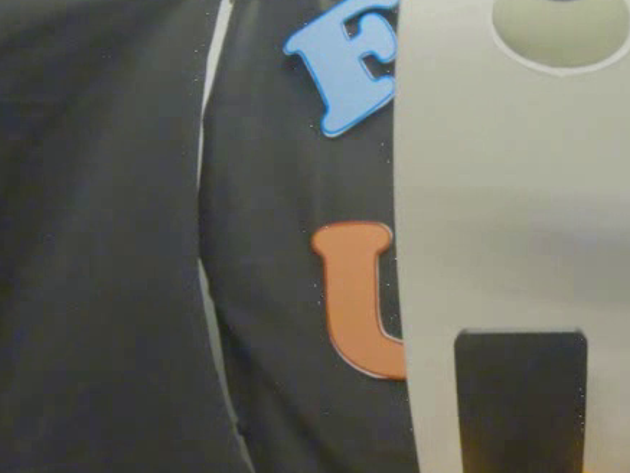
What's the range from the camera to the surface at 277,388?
94.0 cm
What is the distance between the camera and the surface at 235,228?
99.1 cm
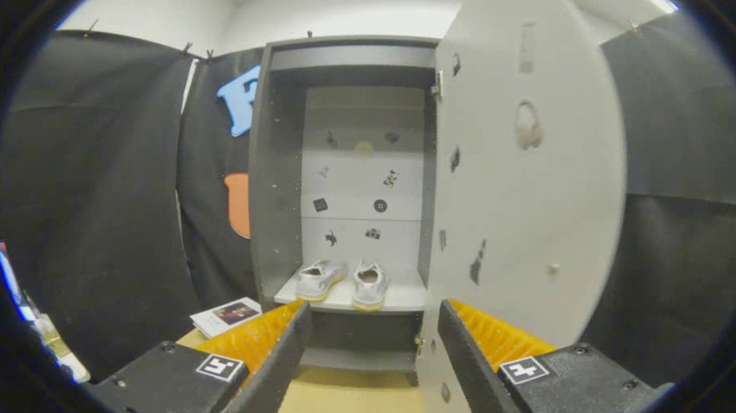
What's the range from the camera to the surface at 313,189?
73.4 cm
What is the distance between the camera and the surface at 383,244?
74.4 cm
